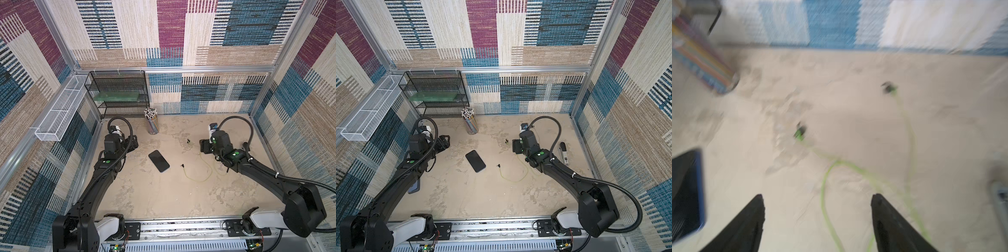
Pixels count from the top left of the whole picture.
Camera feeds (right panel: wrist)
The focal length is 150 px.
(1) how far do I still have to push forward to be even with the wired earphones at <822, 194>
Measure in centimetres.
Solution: Approximately 11.6 centimetres.
